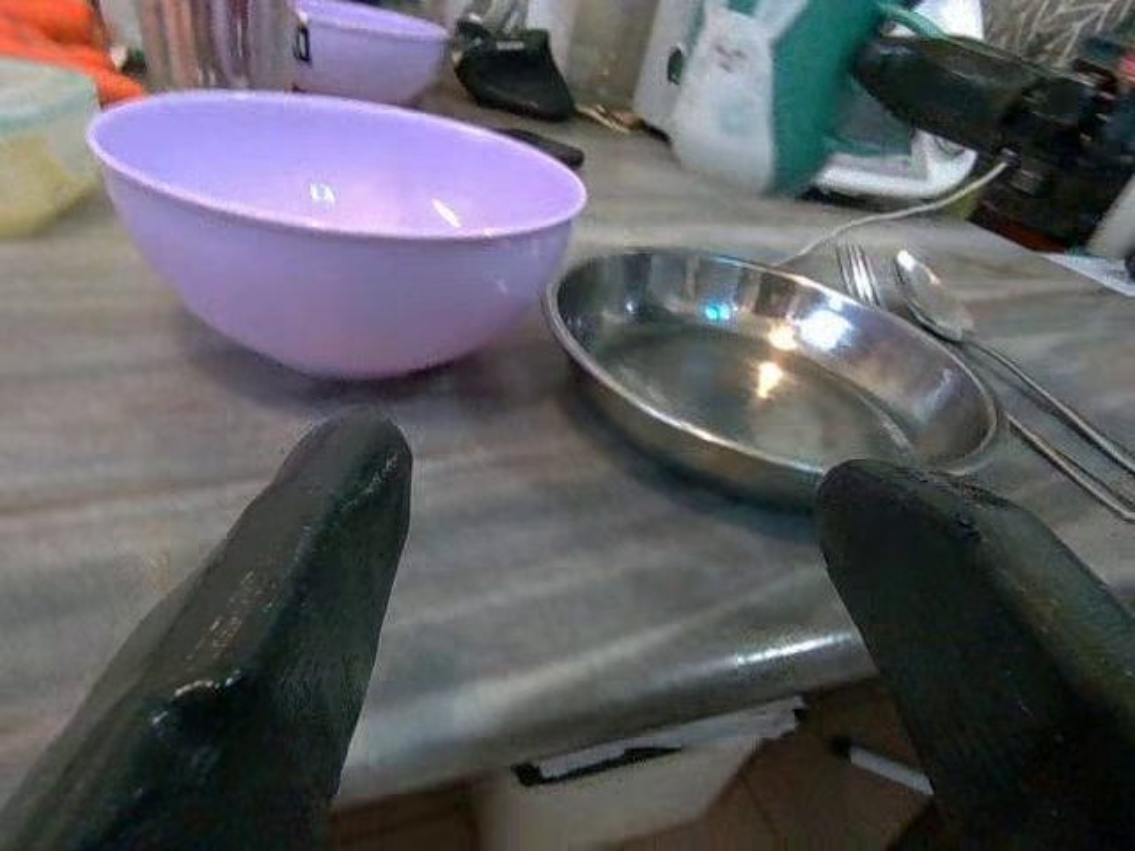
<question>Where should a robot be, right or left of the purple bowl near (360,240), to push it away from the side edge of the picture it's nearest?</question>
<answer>left</answer>
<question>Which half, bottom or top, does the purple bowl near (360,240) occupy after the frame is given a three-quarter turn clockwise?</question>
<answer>bottom</answer>
